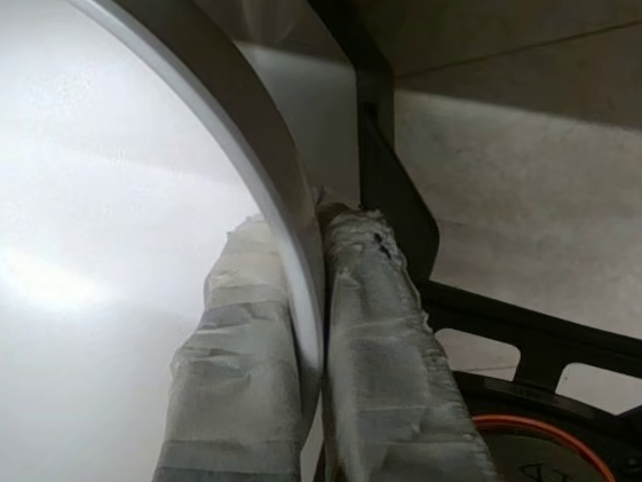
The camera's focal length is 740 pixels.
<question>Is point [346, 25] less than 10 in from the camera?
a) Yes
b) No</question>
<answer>b)</answer>
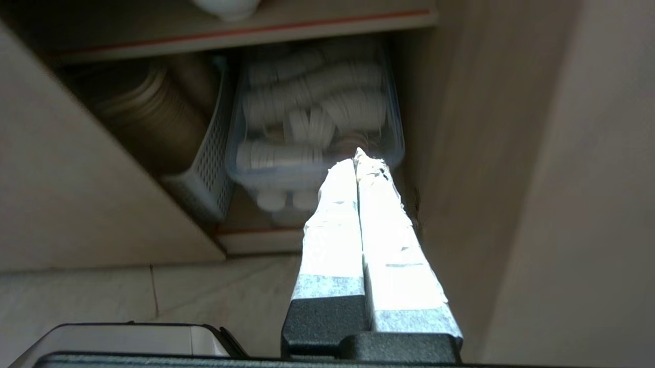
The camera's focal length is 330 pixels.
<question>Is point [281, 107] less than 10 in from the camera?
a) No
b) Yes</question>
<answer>a)</answer>
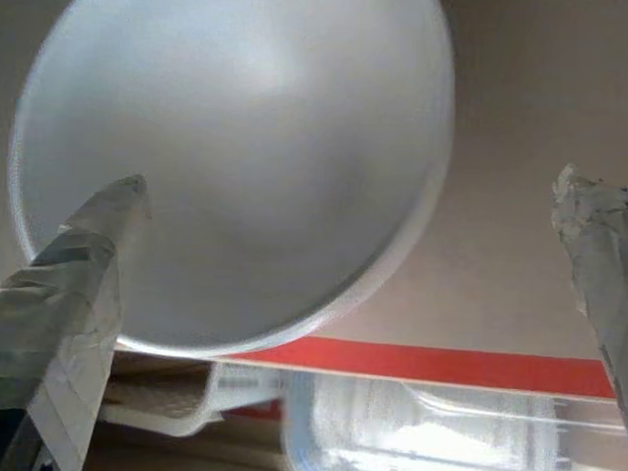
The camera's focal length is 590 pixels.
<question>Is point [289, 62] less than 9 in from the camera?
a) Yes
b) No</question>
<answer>a)</answer>
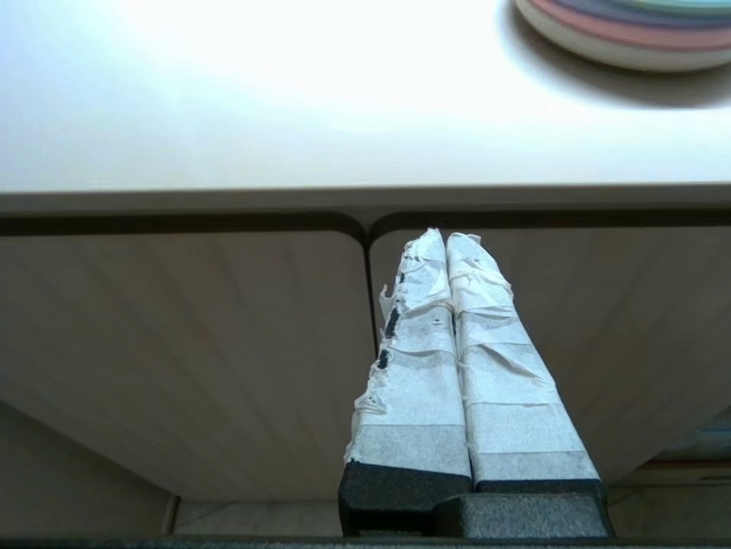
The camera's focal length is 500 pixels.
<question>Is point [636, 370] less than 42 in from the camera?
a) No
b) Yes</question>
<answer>b)</answer>
